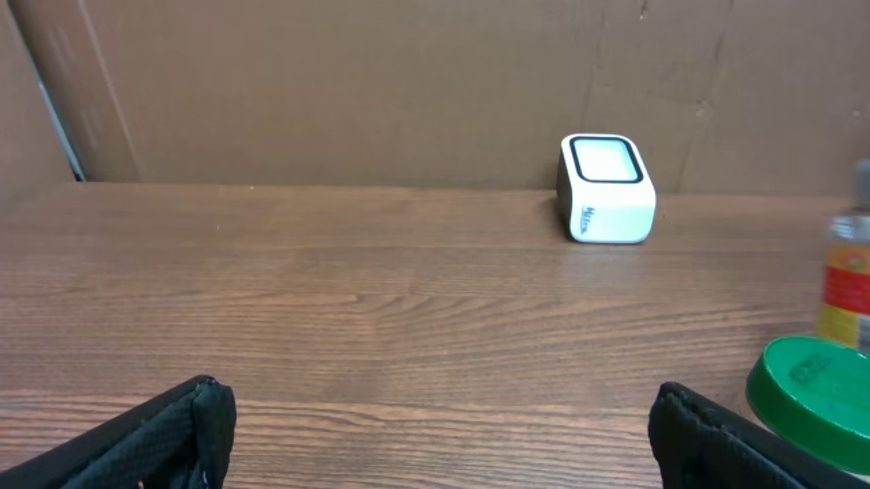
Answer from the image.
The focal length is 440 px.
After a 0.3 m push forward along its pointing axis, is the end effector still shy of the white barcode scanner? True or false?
True.
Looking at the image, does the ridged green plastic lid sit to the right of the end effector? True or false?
True.
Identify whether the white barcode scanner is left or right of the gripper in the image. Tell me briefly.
With respect to the fingers, the white barcode scanner is located on the right.
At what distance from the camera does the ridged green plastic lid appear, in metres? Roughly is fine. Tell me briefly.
The z-distance from the camera to the ridged green plastic lid is 0.21 m.
